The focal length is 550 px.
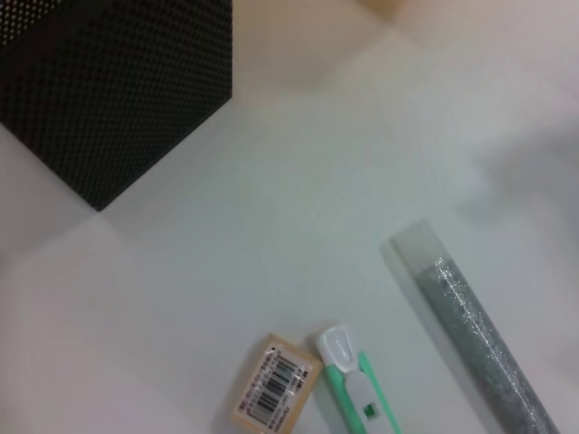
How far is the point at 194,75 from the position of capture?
18.1 cm

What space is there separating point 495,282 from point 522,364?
0.108 ft

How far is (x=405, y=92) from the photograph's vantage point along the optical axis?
23.5 centimetres

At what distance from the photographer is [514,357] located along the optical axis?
0.209 metres

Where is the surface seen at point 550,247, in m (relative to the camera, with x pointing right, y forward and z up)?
(0.109, 0.227, -0.011)

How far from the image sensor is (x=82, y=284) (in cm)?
20.6

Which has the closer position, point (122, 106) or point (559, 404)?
point (122, 106)

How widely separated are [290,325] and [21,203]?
4.41 inches

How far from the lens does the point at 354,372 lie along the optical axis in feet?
0.654

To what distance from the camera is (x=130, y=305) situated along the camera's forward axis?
20.6 cm

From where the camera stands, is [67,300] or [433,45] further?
[433,45]

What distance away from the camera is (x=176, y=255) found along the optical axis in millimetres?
212

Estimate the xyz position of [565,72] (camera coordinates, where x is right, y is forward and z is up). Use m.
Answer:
(0.124, 0.244, 0.065)

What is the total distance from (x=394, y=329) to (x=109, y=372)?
108 mm

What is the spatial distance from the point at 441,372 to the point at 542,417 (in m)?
0.039

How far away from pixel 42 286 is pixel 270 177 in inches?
3.73

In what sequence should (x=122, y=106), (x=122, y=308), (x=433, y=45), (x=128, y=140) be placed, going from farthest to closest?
1. (x=433, y=45)
2. (x=122, y=308)
3. (x=128, y=140)
4. (x=122, y=106)

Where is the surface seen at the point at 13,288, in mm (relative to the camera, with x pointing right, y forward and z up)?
(-99, 204, -25)

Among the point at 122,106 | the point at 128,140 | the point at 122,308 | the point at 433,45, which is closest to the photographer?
the point at 122,106

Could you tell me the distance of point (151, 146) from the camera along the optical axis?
0.201 metres

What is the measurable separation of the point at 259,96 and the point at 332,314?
9.4 centimetres

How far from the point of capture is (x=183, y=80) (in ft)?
0.585

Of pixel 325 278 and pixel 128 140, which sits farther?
pixel 325 278
